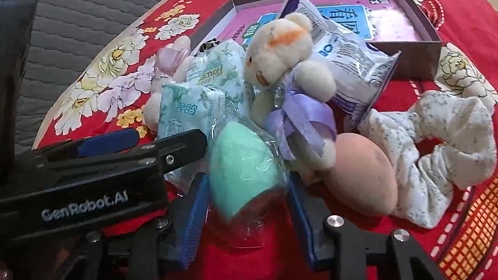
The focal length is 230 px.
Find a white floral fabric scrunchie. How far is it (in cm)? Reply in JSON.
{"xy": [439, 167], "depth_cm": 9.7}
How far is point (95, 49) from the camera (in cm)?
56.8
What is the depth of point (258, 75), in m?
0.136
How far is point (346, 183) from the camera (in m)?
0.111
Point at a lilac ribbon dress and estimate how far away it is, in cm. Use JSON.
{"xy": [301, 111], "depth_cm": 11.2}
